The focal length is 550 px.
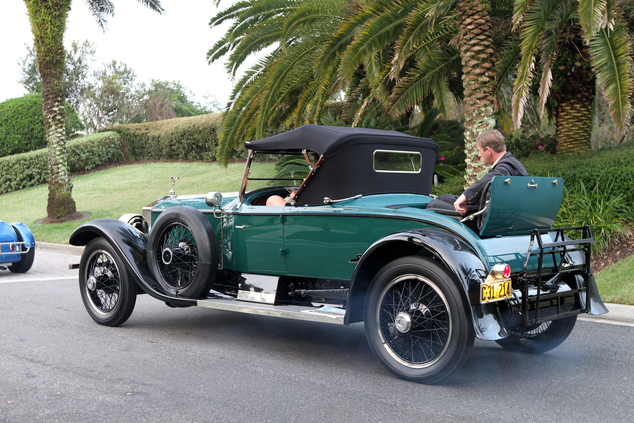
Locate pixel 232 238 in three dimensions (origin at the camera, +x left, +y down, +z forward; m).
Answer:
(0.81, 0.26, 5.20)

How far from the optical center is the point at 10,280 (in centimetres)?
870

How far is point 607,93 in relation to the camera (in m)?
7.48

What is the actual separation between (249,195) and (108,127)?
2738 cm

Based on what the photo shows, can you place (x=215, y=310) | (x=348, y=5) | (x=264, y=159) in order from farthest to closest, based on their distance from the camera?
(x=264, y=159) → (x=348, y=5) → (x=215, y=310)

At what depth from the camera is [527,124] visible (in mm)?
19031

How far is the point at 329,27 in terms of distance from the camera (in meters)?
11.5

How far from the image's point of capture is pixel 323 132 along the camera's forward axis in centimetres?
473

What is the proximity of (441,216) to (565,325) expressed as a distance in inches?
55.9

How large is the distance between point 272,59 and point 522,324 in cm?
987

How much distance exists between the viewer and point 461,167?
1331 centimetres

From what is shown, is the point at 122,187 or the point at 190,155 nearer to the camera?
the point at 122,187

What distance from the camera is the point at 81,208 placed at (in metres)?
18.7

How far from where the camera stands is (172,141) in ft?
90.0

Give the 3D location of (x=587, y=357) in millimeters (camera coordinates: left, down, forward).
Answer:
(-2225, 1200, 4500)

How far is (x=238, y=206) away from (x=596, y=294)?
3.15 meters

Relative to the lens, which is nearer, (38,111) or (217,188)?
(217,188)

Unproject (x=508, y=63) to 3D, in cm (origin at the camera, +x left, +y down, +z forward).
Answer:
(-367, -284, 1048)

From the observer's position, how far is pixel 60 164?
16.4 m

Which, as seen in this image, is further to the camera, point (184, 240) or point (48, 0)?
point (48, 0)

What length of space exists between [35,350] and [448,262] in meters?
3.60

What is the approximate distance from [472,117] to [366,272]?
595cm

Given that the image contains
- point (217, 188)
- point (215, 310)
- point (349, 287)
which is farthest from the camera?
point (217, 188)
